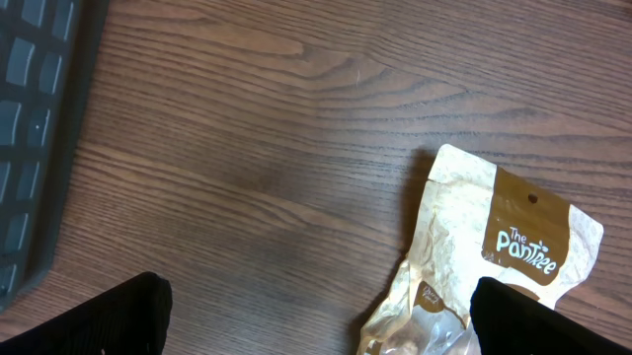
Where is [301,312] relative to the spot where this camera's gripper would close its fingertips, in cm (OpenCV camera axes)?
(-1.1, 7.4, 16.3)

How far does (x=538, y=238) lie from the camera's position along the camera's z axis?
0.21 meters

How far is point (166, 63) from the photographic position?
10.07 inches

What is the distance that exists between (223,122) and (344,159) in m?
0.10

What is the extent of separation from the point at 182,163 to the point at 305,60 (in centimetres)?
12.8

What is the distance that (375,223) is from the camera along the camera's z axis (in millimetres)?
254

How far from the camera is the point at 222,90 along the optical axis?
255mm

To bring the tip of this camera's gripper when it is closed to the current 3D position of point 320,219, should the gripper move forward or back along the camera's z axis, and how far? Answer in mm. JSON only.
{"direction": "forward", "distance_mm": 160}

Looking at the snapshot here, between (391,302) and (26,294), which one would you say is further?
(26,294)

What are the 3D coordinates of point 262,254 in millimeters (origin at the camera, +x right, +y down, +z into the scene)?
(-44, 61, 258)

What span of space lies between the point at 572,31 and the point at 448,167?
0.512ft

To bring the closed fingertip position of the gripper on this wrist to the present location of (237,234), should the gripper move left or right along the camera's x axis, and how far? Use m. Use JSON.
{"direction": "left", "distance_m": 0.063}

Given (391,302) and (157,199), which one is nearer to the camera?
(391,302)

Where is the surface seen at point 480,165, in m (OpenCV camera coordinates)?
(0.110, -0.009, 0.215)

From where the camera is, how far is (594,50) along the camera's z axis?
24.4 centimetres

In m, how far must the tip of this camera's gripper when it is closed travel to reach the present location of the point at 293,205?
0.16

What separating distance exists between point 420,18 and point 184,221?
247 millimetres

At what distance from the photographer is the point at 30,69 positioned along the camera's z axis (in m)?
0.19

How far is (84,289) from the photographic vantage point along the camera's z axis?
0.27 meters

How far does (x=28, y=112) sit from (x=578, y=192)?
1.285 ft

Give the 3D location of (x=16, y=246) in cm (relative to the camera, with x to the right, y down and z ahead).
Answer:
(-20.4, 4.6, 21.6)

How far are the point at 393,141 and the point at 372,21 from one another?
95 millimetres

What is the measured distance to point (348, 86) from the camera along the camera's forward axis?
251mm

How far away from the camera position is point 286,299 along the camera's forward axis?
259 mm
